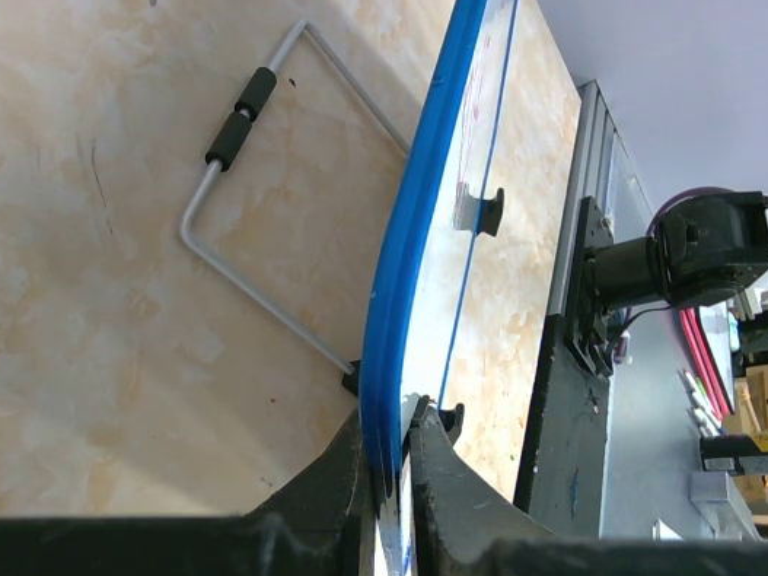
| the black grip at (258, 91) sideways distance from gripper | 0.060 m to the left |
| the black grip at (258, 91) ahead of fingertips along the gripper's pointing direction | 0.166 m |
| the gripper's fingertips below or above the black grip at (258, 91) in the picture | below |
